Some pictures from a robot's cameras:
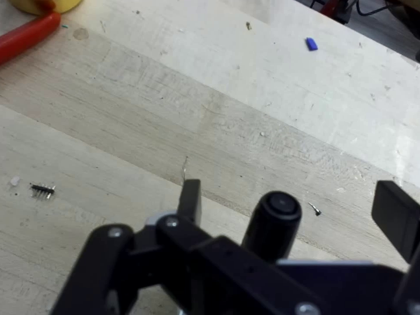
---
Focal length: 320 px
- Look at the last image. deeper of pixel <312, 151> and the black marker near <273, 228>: pixel <312, 151>
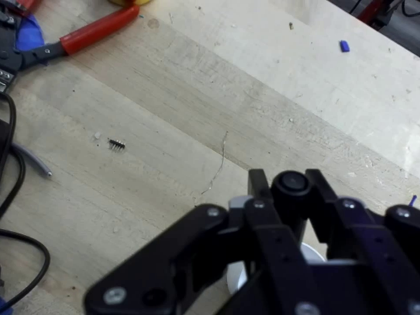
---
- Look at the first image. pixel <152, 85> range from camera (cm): 28.0
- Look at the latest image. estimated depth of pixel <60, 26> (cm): 33.6
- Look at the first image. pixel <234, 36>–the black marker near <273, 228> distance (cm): 22.9
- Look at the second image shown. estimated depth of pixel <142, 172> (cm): 31.3
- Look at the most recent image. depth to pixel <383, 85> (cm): 35.4
